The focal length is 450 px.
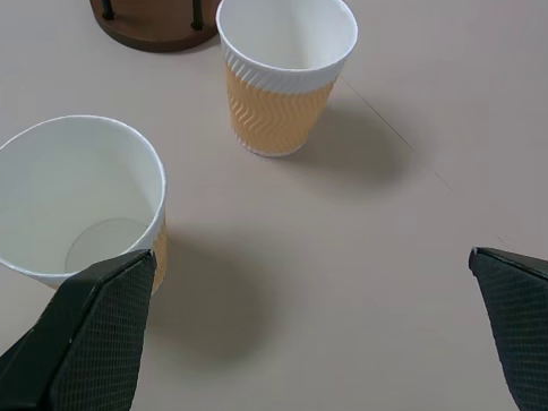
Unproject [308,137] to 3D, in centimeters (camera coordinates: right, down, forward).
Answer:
(2.3, -4.6, 30.5)

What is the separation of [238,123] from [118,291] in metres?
0.210

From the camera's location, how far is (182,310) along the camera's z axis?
0.787 ft

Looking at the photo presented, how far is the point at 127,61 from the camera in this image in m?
0.316

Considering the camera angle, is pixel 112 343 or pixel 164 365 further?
pixel 164 365

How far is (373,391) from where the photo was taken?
22.9 centimetres

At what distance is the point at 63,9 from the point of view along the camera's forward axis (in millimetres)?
330

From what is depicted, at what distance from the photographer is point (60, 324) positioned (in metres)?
0.065

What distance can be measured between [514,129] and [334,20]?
0.170 m

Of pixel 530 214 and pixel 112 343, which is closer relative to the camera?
pixel 112 343

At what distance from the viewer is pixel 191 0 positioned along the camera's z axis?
1.131 feet

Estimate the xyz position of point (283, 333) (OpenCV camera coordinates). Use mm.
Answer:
(5, 70, 241)

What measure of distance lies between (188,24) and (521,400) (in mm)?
321

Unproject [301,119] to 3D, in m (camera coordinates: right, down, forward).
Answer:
(0.016, -0.051, 0.266)

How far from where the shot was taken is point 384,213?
285 millimetres

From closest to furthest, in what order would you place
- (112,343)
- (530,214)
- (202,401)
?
1. (112,343)
2. (202,401)
3. (530,214)

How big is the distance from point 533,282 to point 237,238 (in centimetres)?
19.8

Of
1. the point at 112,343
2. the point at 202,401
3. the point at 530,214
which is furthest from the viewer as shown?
the point at 530,214

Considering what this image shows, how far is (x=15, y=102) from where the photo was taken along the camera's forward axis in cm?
28.8

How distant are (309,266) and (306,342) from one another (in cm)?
4.4

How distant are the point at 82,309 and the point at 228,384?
0.175 meters

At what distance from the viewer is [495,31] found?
1.250 ft

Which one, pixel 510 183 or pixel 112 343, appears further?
pixel 510 183
